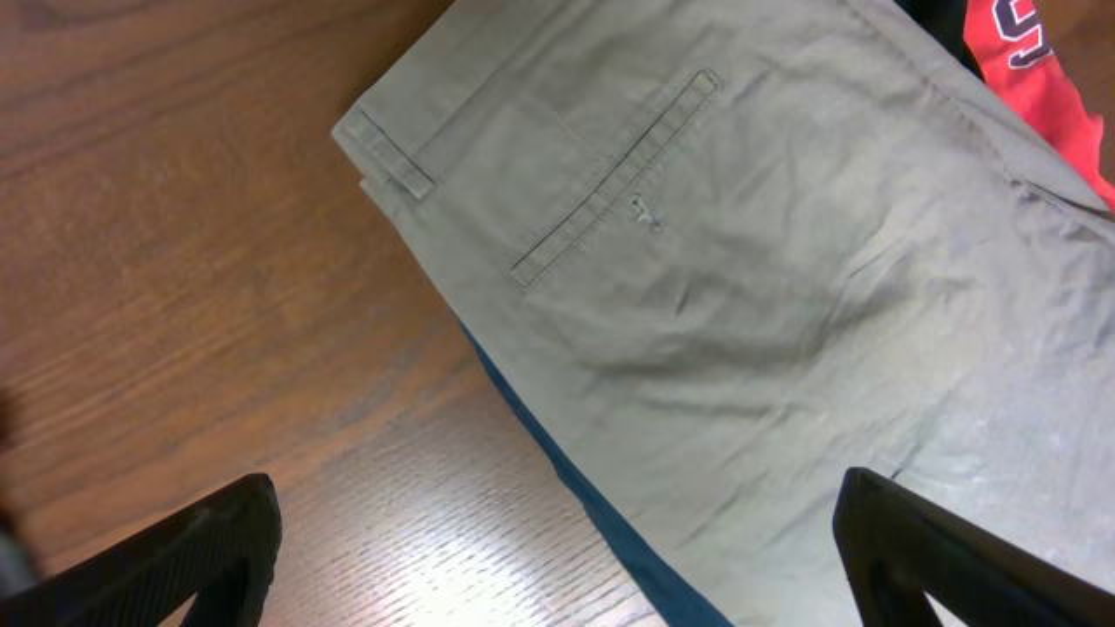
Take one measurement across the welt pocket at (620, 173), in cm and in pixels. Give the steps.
Real span ~ 13.7 cm
Opposite edges: (517, 281), (715, 75)
Span in pixels = sqrt((715 - 517)**2 + (281 - 75)**2) = 286 px
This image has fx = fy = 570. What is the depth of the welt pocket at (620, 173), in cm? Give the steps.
Depth = focal length * real span / span in pixels = 570 * 13.7 / 286 = 27.3 cm
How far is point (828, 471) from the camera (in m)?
0.30
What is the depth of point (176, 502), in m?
0.28
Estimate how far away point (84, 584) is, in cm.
6.4
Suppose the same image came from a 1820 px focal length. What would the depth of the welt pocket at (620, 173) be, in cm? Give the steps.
Depth = focal length * real span / span in pixels = 1820 * 13.7 / 286 = 87.2 cm
